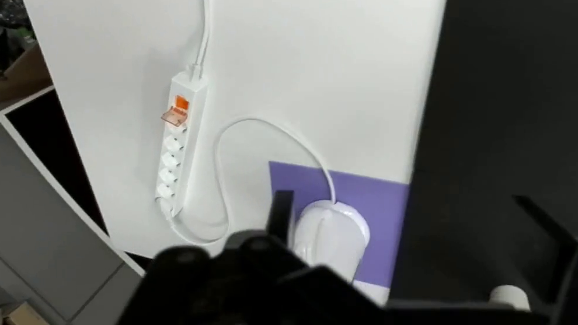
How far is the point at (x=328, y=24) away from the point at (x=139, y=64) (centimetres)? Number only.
35.6

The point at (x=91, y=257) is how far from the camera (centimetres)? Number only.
150.6

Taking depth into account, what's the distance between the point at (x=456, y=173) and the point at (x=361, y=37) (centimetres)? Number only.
25.4

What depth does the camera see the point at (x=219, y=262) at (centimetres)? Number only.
11.8

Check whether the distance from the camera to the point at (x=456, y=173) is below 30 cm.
no

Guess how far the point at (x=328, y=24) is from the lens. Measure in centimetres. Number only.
59.9

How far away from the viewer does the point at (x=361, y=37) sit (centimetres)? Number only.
58.9

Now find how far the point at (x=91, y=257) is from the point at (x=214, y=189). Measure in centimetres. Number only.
86.6

